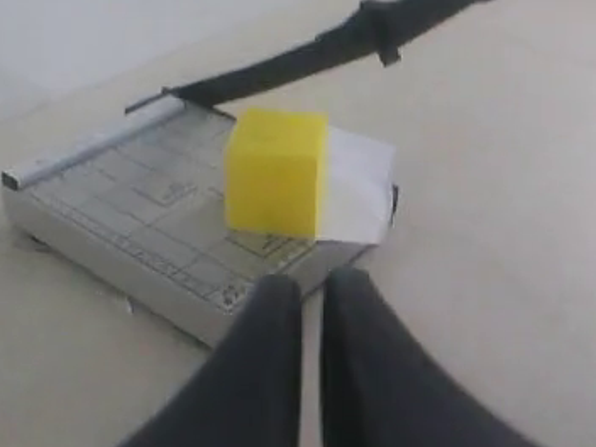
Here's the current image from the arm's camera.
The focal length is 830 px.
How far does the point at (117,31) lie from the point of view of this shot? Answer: Estimated at 0.797 m.
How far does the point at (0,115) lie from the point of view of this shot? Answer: Estimated at 0.741 m.
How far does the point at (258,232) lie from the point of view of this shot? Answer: Estimated at 0.553 m.
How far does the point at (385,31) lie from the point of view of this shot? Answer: Estimated at 0.560 m.
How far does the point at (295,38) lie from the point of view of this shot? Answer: Estimated at 0.907 m.
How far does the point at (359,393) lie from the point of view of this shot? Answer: Estimated at 0.085 m.
